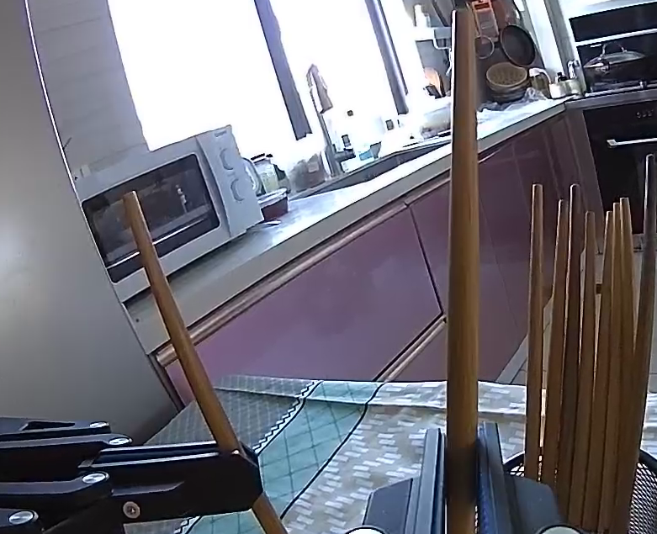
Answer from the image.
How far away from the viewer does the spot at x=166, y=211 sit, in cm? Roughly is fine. approximately 102 centimeters
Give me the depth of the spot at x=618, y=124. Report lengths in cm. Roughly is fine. approximately 201 centimeters
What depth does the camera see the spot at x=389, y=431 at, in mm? approximately 422 millimeters
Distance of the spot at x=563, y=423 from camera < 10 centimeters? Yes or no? no
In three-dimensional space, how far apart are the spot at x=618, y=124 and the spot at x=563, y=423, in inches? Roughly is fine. approximately 90 inches
